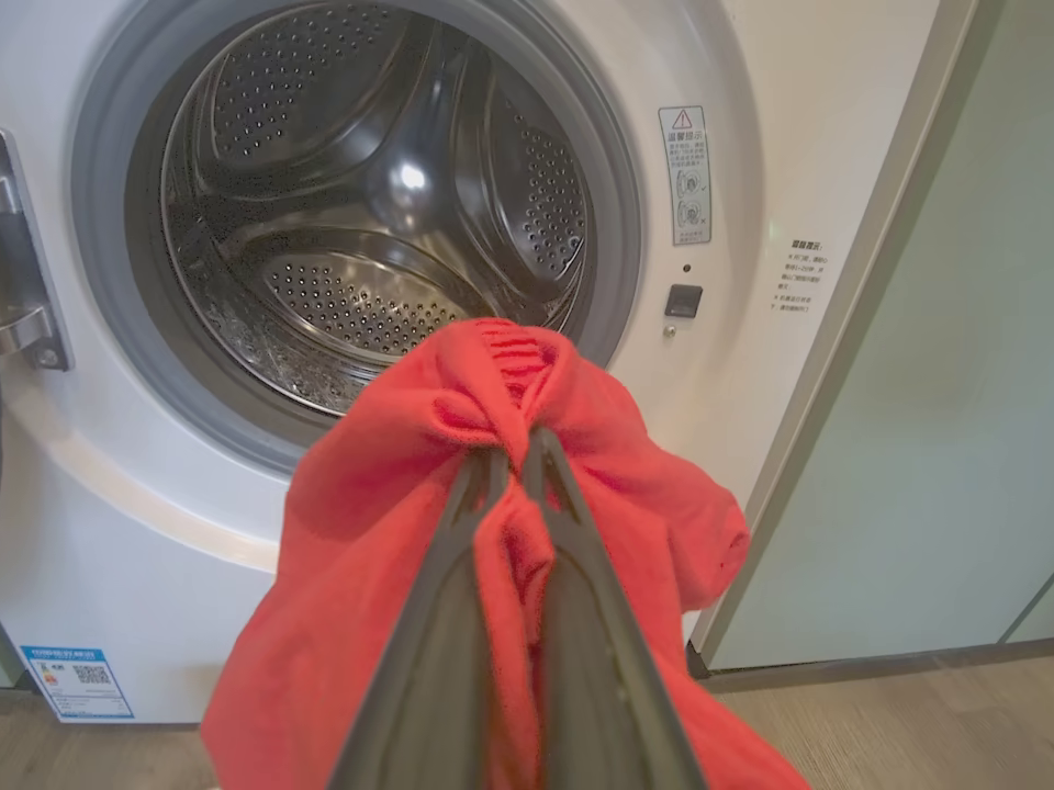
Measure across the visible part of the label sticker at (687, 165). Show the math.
Real size: about 8.1 cm
Opposite edges: (681, 107), (696, 243)
Apparent size = sqrt((696 - 681)^2 + (243 - 107)^2) = 137 px
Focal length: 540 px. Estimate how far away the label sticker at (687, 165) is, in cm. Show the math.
Depth = focal length * real size / apparent size = 540 * 8.1 / 137 = 31.9 cm
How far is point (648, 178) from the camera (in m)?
0.326
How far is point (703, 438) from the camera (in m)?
0.405
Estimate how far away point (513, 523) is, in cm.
8.5
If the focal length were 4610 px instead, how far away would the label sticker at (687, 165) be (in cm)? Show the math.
Depth = focal length * real size / apparent size = 4610 * 8.1 / 137 = 272.6 cm
